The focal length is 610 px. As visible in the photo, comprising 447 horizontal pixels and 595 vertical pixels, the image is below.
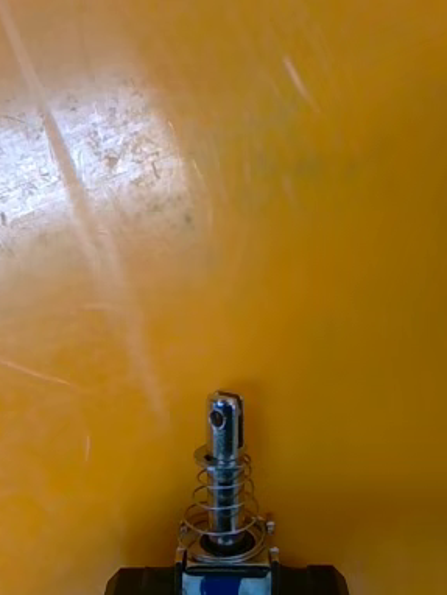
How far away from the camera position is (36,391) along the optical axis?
0.100 meters

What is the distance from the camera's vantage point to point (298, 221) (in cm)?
9.2

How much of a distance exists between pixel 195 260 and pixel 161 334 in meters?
0.013

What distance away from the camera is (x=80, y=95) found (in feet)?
0.297

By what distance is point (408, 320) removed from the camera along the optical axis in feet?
0.309

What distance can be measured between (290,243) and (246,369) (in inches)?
0.83

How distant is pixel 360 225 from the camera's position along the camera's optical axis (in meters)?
0.092

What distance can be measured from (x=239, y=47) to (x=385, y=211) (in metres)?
0.032

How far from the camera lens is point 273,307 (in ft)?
0.312

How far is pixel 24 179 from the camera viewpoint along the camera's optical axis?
0.307 feet

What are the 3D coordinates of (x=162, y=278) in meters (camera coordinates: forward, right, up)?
(0.095, -0.009, 0.003)

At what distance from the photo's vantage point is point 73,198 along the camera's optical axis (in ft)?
0.307

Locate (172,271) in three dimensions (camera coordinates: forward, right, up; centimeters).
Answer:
(9.5, -0.8, 0.4)

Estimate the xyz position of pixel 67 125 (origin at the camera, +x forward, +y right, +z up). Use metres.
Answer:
(0.092, -0.023, 0.026)

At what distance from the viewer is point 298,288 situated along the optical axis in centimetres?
9.4

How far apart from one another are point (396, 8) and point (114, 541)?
0.312 feet

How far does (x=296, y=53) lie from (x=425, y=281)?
0.127 ft

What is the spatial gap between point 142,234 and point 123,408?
2.9 centimetres
